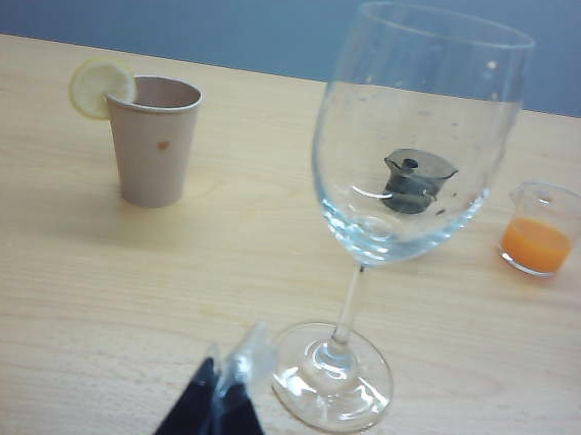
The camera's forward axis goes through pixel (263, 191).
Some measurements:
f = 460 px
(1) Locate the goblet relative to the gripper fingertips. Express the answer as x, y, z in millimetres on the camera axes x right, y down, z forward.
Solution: (65, -53, 73)
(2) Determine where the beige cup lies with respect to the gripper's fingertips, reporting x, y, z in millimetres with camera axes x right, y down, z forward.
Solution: (-73, -77, 257)
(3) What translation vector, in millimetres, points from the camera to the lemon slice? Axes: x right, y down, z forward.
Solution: (-121, -77, 339)
